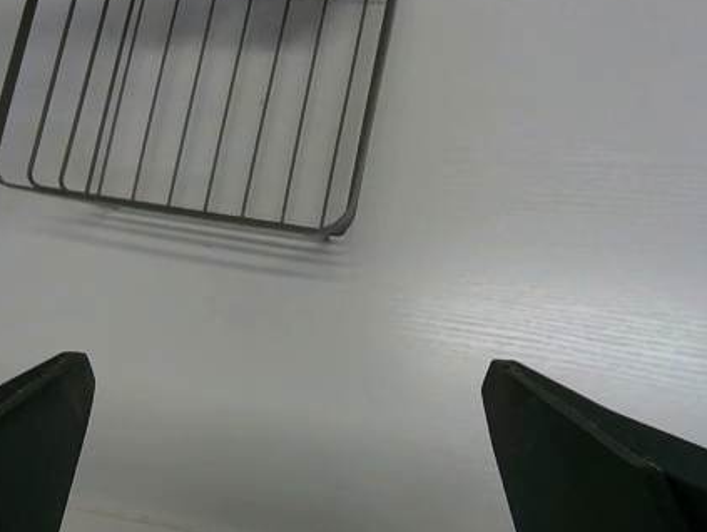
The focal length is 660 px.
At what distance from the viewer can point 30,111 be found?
54.2 cm

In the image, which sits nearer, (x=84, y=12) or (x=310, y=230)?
(x=310, y=230)

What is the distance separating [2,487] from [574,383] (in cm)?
40.4

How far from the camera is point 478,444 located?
44.8cm

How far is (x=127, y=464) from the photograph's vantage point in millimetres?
477

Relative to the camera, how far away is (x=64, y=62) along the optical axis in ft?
1.787

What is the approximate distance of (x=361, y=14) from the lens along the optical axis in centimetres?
50.9

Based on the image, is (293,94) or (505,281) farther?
(293,94)

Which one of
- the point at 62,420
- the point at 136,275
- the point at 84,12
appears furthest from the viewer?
the point at 84,12

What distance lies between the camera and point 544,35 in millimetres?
491

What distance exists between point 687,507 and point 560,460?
3.4 cm

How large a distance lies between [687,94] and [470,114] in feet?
0.476

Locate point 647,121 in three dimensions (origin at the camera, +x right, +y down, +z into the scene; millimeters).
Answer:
(201, -99, 471)

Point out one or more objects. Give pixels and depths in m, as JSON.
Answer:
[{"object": "dish rack", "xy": [166, 203], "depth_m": 0.504}]

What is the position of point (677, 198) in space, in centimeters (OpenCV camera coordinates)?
(21.6, -4.5, 45.9)

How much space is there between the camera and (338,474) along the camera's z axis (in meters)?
0.456

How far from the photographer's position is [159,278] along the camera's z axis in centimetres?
50.0

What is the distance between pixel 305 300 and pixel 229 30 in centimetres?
22.8
